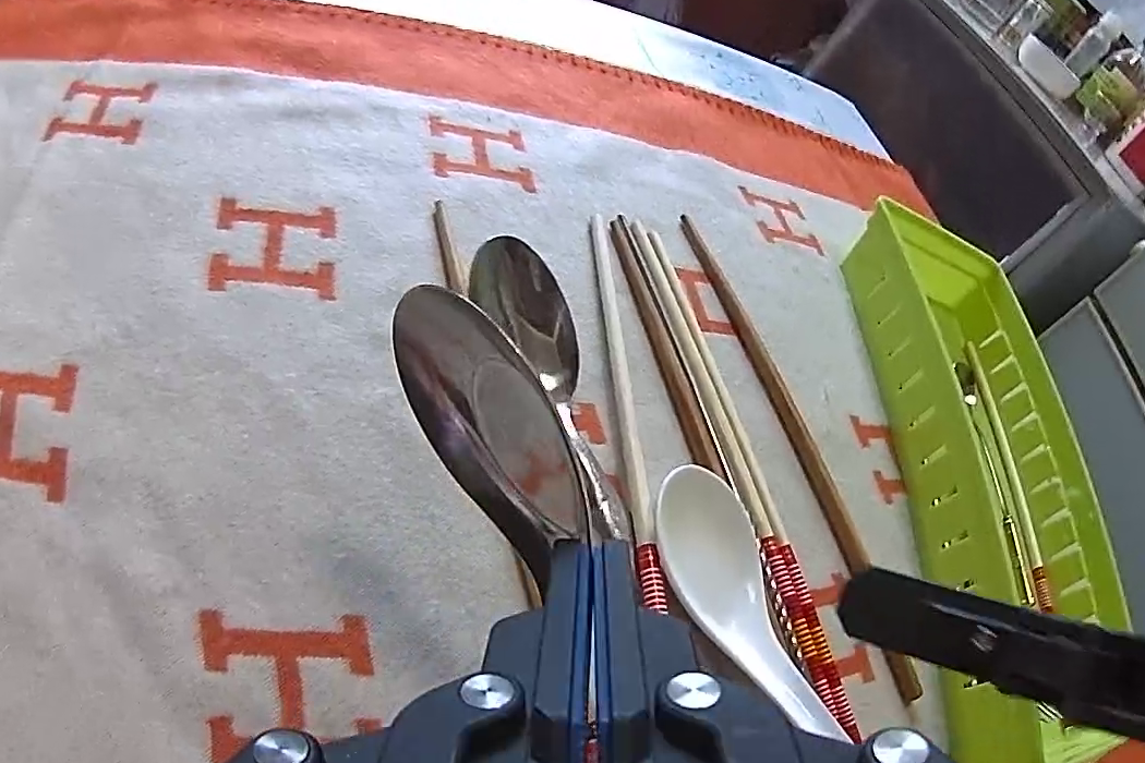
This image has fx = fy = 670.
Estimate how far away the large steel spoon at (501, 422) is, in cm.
14.2
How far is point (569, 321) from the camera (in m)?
0.23
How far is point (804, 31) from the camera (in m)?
1.08
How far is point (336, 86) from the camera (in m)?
0.27
